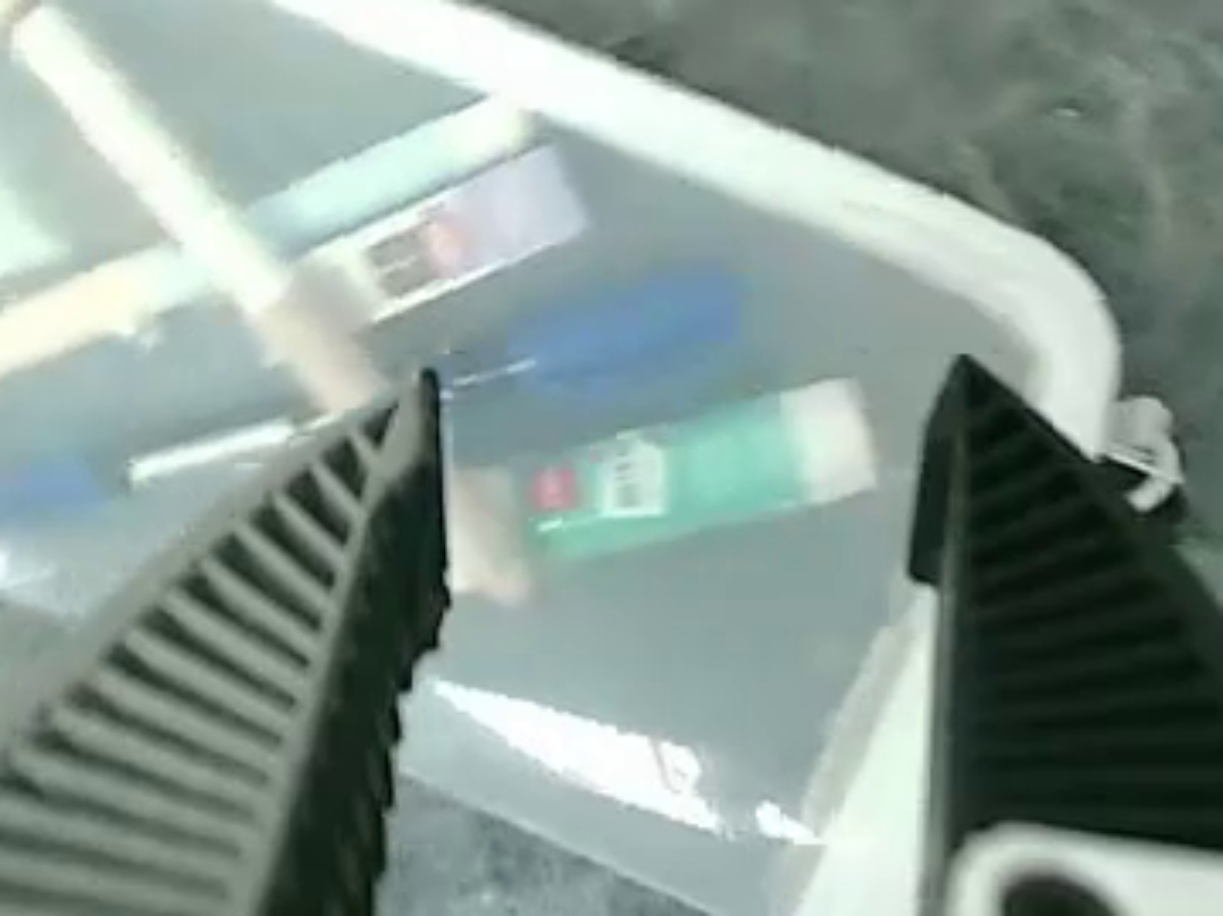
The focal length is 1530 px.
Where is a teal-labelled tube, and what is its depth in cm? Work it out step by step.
Pixel: (740, 464)
Opposite edges: (527, 520), (866, 430)
Span in pixels = √((866 − 527)² + (520 − 430)²) = 351 px
True span ≈ 6.2 cm
Depth = focal length × true span ÷ span in pixels = 1530 × 6.2 ÷ 351 = 27.0 cm
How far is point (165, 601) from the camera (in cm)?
10.3
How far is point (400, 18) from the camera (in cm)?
27.1
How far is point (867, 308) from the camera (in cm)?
27.0
